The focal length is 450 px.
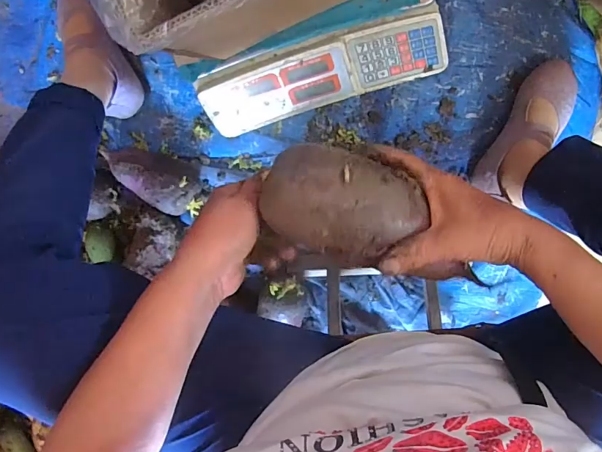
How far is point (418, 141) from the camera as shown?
614 mm

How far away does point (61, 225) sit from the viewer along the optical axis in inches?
14.48

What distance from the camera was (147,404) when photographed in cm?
27.9

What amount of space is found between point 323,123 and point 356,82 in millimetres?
80

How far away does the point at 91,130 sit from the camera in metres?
0.472

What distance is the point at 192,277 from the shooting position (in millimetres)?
307

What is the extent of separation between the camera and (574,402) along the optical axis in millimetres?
316

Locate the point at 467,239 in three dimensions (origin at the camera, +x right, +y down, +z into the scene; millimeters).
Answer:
(118, 7, 306)

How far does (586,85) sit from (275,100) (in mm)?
456

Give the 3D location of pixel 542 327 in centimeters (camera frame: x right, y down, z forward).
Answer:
(23.8, 9.2, 39.2)

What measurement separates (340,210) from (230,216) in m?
0.081

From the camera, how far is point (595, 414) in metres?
0.307

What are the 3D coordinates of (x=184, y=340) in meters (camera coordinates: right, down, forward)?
(-0.084, 0.081, 0.309)

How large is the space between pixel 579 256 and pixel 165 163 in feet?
1.735

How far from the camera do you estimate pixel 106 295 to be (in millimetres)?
315

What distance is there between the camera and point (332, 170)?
31.4 centimetres

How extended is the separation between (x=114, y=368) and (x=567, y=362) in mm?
373

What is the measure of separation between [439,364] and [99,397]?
23.9 centimetres
